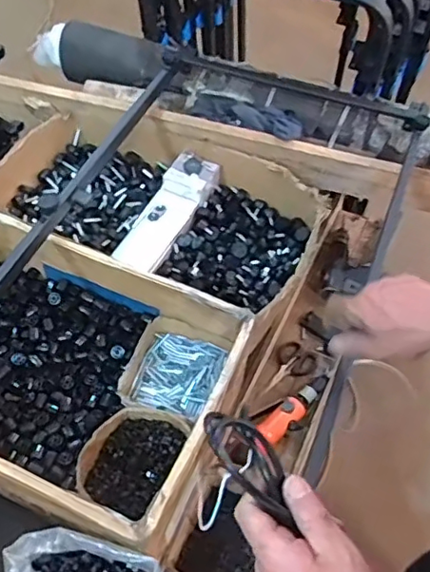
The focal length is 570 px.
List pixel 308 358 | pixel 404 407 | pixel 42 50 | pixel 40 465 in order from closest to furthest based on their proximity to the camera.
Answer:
pixel 40 465, pixel 308 358, pixel 42 50, pixel 404 407

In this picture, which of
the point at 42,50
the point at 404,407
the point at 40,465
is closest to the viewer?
the point at 40,465

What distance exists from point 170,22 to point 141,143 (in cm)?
29.3

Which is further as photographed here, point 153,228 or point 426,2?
point 426,2

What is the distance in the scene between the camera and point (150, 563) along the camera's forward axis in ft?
2.07

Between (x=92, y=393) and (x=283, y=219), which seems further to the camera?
(x=283, y=219)

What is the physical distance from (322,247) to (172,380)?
0.46 m

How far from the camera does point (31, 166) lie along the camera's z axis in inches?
44.28

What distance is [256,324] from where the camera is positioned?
33.47 inches

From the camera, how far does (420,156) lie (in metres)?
1.07

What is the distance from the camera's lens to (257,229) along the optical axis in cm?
108.5

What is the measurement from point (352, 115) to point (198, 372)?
54.9cm

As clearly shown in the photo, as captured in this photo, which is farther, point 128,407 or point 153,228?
point 153,228

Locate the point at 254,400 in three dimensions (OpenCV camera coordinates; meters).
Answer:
(0.067, 0.198, 0.993)

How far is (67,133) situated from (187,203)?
1.037ft

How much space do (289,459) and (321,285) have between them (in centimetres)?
34.6

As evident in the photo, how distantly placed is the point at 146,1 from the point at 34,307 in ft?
2.25

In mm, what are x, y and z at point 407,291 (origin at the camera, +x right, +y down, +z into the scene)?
(201, 5, 611)

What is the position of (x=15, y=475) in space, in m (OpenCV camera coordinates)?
(-0.232, 0.220, 0.653)

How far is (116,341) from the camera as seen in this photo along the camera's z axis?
911 mm

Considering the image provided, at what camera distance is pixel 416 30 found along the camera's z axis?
3.713 ft

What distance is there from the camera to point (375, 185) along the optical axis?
3.532ft

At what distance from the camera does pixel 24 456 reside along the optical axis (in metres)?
0.81
